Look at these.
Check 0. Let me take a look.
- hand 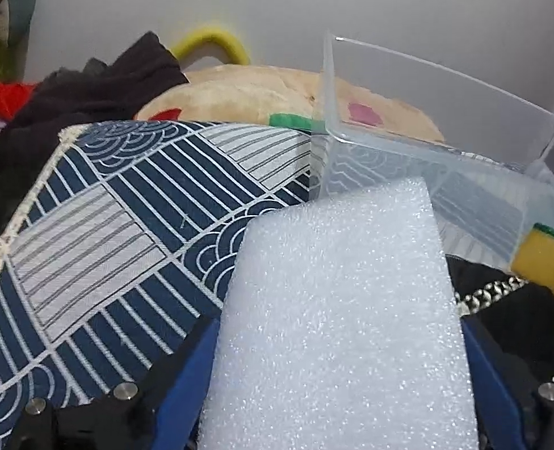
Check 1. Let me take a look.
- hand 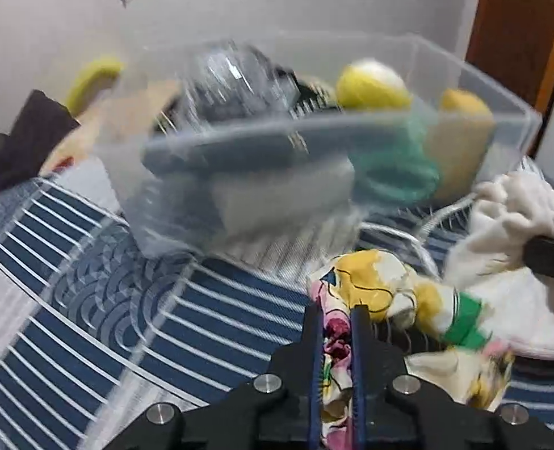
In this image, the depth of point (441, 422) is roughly 6 centimetres.
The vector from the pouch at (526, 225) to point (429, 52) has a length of 21 centimetres.
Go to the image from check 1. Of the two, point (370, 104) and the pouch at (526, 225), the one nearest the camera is the pouch at (526, 225).
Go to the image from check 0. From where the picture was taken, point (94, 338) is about 13 centimetres away.
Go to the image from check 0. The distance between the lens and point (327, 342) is 9 centimetres.
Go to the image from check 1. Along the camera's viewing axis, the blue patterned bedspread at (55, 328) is 15 centimetres out.
